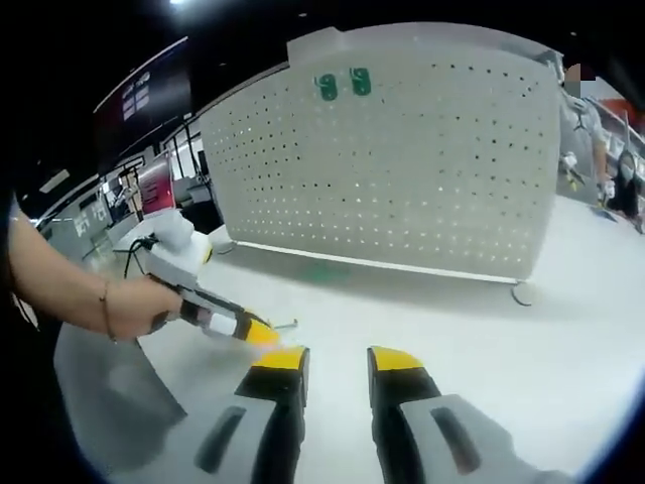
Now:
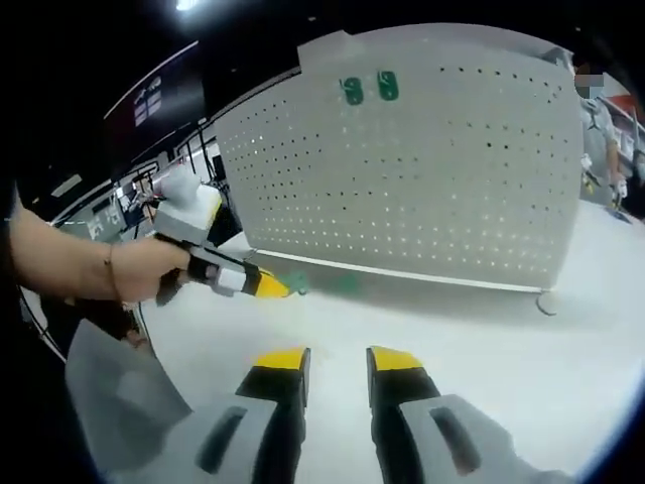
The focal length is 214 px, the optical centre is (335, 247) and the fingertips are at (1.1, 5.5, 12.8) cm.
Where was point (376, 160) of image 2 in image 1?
[350, 154]
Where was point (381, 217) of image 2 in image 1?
[359, 209]
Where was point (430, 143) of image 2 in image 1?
[404, 137]
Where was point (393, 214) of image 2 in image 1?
[371, 206]
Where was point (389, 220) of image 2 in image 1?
[367, 212]
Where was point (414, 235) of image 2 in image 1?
[392, 226]
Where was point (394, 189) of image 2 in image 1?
[370, 182]
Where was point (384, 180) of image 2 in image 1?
[359, 174]
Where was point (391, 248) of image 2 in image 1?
[368, 239]
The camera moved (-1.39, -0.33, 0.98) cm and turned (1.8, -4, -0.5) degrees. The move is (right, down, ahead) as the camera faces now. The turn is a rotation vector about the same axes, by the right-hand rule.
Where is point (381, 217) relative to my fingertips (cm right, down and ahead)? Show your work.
In image 1: (359, 209)
Lens distortion: small
Corrected for the turn = (359, 209) rotated by (-1.8, 4, 0.5) degrees = (374, 216)
Parallax in x = 374 - 381 = -7 px, too small to triangulate
Depth: about 33.6 cm
Right of the camera: about 7.4 cm
Down from the camera: about -4.9 cm
Offset = (right, down, depth) - fingertips = (7.4, -4.9, 33.6) - (1.1, 5.5, 12.8) = (6.3, -10.4, 20.8) cm
Between the fingers? no
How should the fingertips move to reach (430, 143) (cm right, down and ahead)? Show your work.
In image 1: (404, 137)
Lens distortion: too large to triangulate
Depth: about 24.1 cm
Right of the camera: about 12.7 cm
Down from the camera: about -14.0 cm
Offset = (right, down, depth) - fingertips = (12.7, -14.0, 24.1) - (1.1, 5.5, 12.8) = (11.6, -19.5, 11.3) cm
Between the fingers? no
